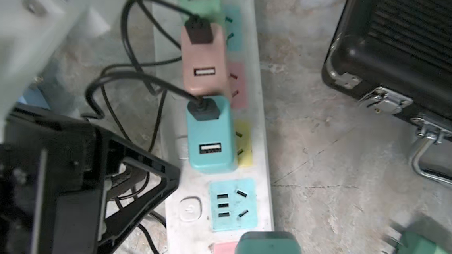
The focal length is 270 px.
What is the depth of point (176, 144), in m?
0.19
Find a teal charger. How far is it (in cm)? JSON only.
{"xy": [211, 133], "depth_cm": 15.0}
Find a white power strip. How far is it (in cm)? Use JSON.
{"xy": [192, 237], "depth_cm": 19.0}
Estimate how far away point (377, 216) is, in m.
0.24
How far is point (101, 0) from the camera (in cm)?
11.8
